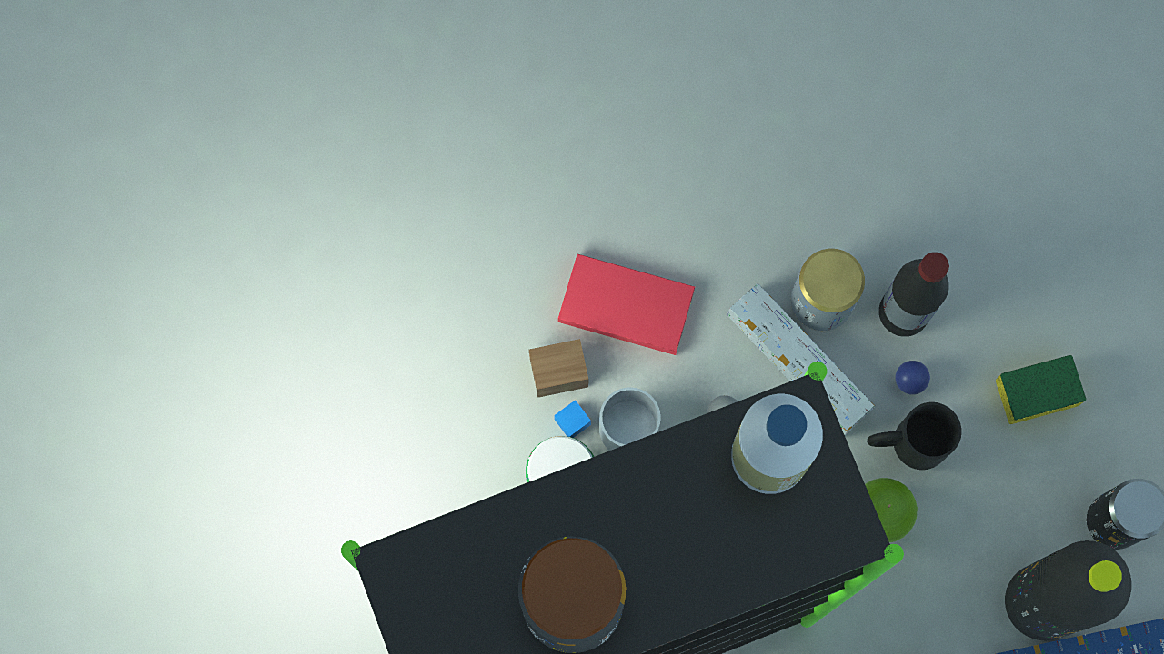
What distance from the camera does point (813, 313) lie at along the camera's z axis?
98.53 inches

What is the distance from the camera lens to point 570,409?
8.285 feet

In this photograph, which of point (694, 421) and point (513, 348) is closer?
point (694, 421)

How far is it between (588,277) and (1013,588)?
59.9 centimetres

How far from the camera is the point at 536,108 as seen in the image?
263.2 cm

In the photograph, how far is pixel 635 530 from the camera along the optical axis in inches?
71.21

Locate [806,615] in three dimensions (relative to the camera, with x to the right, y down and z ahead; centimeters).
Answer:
(24.0, 30.9, 235.4)

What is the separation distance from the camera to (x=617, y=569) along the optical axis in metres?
1.671

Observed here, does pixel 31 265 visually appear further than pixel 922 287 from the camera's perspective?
Yes

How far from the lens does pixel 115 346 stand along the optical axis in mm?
2572

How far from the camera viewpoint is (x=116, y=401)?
8.393 ft

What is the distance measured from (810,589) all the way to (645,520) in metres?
0.210

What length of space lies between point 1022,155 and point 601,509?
101.7 cm

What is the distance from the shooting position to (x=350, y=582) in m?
2.514

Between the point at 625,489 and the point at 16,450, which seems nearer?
the point at 625,489

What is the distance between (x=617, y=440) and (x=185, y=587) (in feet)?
1.712

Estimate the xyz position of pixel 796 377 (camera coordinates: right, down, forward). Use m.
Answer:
(0.245, 0.058, 2.522)
